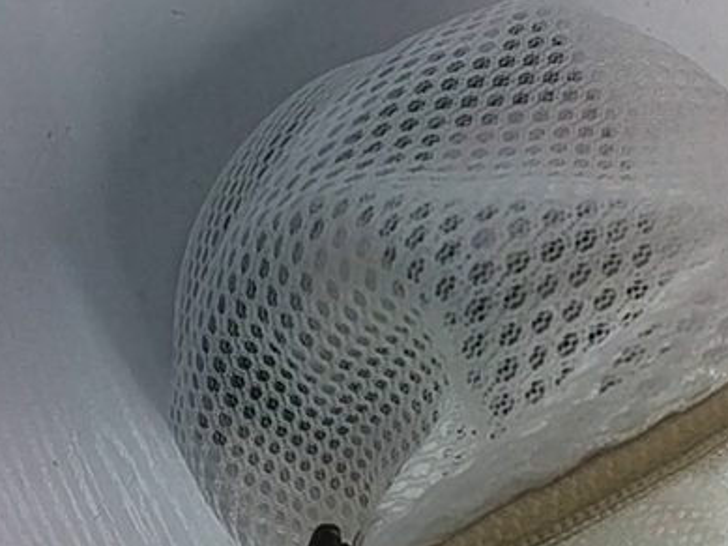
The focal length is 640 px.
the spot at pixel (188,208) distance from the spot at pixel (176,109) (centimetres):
2.7
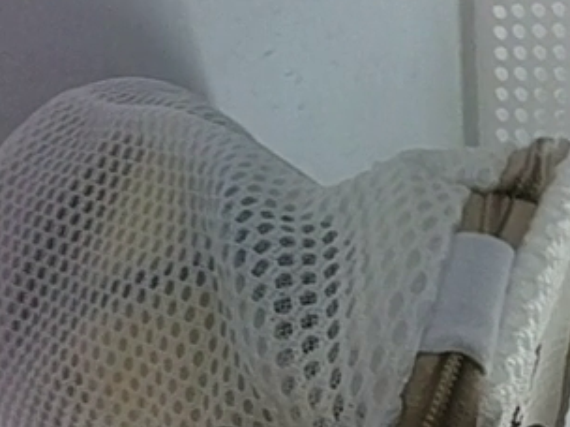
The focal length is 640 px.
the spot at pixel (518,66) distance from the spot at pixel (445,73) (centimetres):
5.5
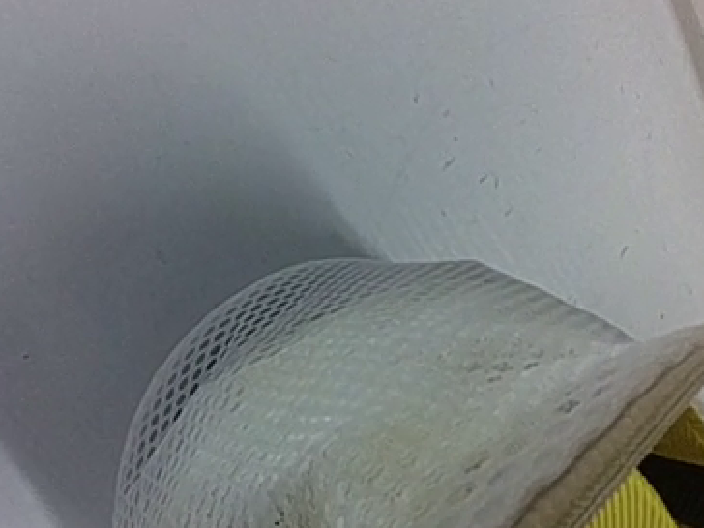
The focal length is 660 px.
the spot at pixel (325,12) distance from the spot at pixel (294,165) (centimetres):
6.5
